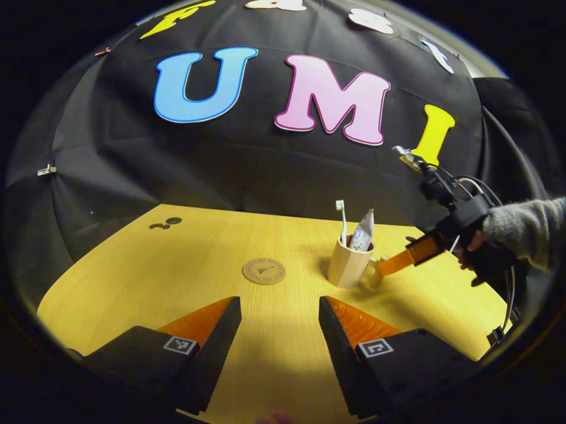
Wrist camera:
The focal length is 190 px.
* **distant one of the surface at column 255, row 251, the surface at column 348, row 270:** surface at column 255, row 251
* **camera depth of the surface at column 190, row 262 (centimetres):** 35.8
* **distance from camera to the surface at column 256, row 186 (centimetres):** 61.3
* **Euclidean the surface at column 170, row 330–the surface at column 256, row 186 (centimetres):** 56.4
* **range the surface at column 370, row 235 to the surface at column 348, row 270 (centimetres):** 8.8
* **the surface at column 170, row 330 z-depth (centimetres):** 7.7
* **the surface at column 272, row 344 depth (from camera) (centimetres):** 20.2
